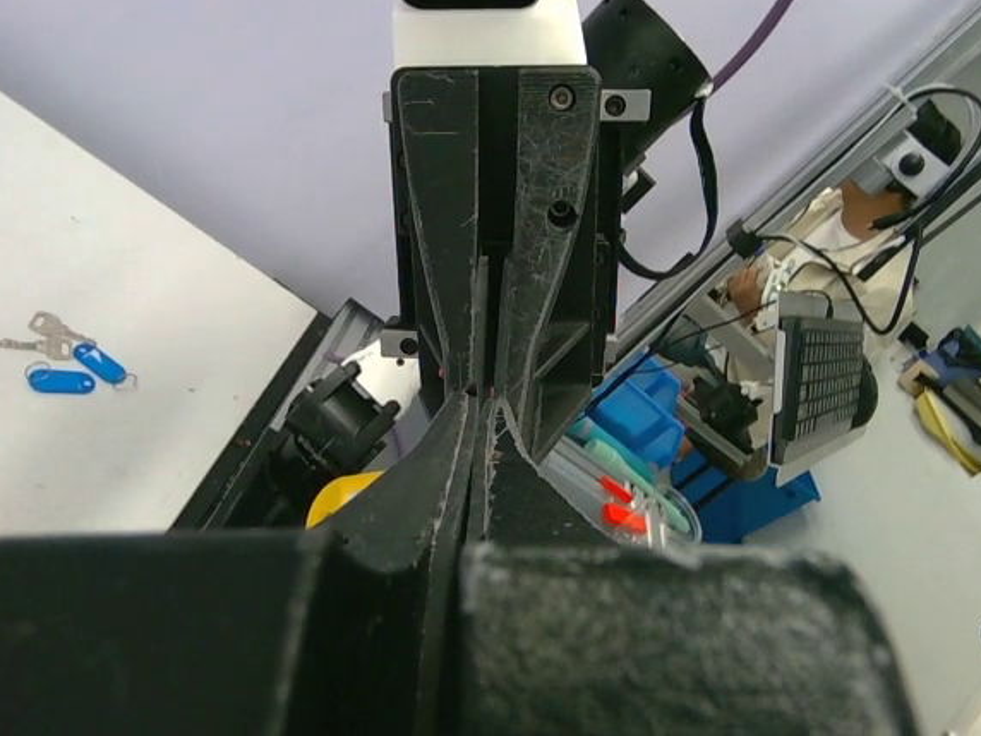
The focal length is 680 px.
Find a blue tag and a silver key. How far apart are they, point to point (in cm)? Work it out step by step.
Blue tag: at (105, 368), depth ≈ 58.7 cm
Silver key: at (55, 349), depth ≈ 57.0 cm
Difference in the image plane ≈ 3.7 cm
Depth difference = 58.7 - 57.0 = 1.7 cm
Distance = sqrt(difference in the image plane^2 + depth difference^2) = sqrt(3.7^2 + 1.7^2) = 4.1 cm
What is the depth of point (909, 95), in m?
0.641
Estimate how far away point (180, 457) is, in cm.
58.1
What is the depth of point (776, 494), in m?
2.502
